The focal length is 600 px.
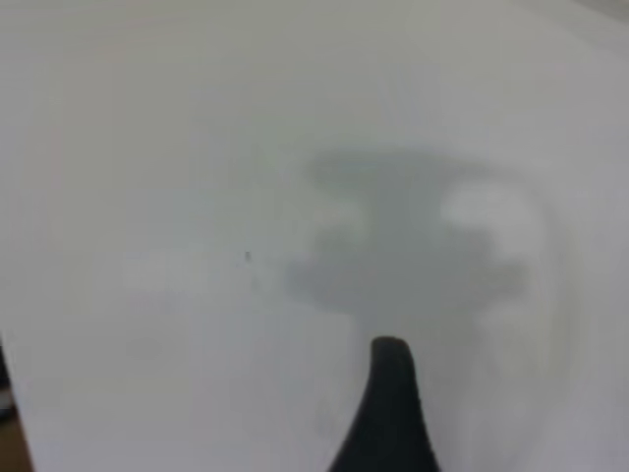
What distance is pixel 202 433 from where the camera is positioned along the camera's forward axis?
471 millimetres

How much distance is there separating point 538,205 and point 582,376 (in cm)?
12.2

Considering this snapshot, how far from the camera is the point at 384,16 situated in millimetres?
429

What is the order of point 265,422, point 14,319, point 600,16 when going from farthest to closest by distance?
point 14,319 > point 265,422 > point 600,16

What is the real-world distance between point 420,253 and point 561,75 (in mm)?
153

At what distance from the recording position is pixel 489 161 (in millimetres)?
422

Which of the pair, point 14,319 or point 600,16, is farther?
point 14,319

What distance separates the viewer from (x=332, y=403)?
451 millimetres

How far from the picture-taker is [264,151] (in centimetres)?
44.9

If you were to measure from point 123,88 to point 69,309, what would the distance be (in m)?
0.179

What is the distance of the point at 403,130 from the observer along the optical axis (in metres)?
0.431

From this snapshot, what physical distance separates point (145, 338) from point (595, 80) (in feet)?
1.234

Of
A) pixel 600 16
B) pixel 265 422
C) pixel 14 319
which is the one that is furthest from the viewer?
pixel 14 319

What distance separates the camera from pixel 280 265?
0.452 metres

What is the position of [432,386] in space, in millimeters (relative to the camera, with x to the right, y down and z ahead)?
(81, 104, 437)

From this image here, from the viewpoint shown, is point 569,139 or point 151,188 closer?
point 569,139

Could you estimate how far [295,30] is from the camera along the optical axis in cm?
44.0

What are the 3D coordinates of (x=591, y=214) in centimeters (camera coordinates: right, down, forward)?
(18.3, -1.9, 41.2)

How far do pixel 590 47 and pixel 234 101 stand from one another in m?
0.250

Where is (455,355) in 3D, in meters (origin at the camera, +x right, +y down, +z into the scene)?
(0.096, 0.081, 0.432)

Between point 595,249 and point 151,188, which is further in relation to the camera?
point 151,188

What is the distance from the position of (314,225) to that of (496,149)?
140 mm

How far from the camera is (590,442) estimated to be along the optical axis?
0.419 metres
